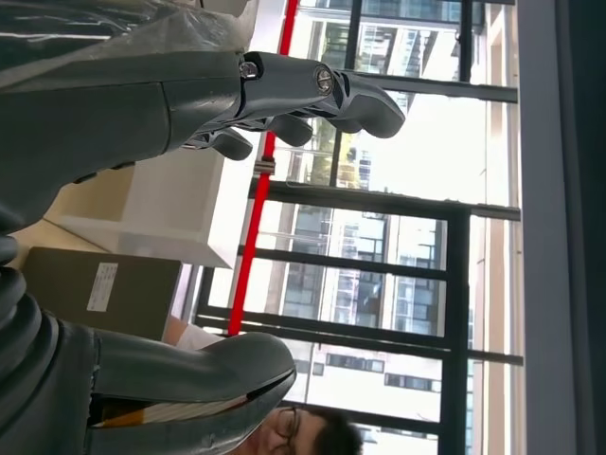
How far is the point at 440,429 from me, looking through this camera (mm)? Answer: 2469 millimeters
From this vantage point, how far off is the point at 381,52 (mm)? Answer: 3272 millimeters
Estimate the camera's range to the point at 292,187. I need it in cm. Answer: 291.6 centimeters
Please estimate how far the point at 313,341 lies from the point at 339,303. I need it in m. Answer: 0.299 meters
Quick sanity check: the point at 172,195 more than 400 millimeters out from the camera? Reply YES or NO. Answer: YES
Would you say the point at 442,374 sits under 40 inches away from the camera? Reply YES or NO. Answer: NO
